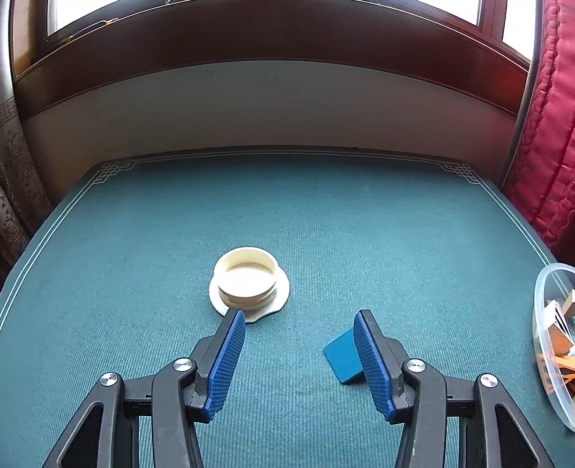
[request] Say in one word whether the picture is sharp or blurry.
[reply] Sharp
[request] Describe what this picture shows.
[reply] Two blue-tipped gripper fingers reach over a teal surface holding a cream round object, a small blue block and a clear container of items, with windows behind.
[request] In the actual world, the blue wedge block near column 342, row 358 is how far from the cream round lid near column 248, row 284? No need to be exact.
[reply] 3 inches
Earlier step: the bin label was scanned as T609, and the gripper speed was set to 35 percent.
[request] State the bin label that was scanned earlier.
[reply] T609
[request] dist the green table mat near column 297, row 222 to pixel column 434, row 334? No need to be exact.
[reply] 7 inches
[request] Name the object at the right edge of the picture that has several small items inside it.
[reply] A clear plastic container
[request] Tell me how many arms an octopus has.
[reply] An octopus has eight arms.
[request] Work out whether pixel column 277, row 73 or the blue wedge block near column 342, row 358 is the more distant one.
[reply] pixel column 277, row 73
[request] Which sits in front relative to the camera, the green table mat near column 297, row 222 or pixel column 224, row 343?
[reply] pixel column 224, row 343
